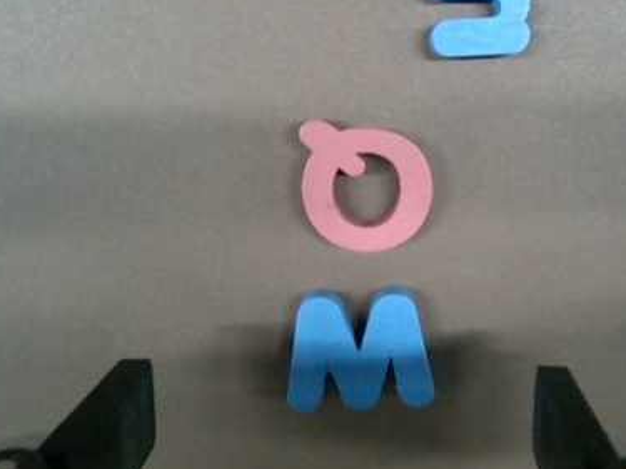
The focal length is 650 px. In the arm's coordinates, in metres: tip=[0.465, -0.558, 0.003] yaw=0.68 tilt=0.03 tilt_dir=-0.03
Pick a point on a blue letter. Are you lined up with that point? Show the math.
Blue letter: pixel (326, 349)
Going straight down, the gripper lands at: (346, 388)
Offset right in the image ~ -0.004 m
Offset up in the image ~ 0.011 m
Image right, in the arm's axes = (cos(yaw), sin(yaw)) = (cos(0.68), sin(0.68)) = (0.778, 0.629)
Image up, in the arm's axes = (-sin(yaw), cos(yaw)) = (-0.629, 0.778)
Move = offset right * image right + offset up * image up = -0.004 * (0.778, 0.629) + 0.011 * (-0.629, 0.778) = (-0.010, 0.006) m
Target = tip + move = (0.465, -0.558) + (-0.010, 0.006) = (0.455, -0.552) m
Length of the move = sqrt((-0.010)**2 + 0.006**2) = 0.012 m
Lined up (within 0.02 m)? 0.012 < 0.02, so yes
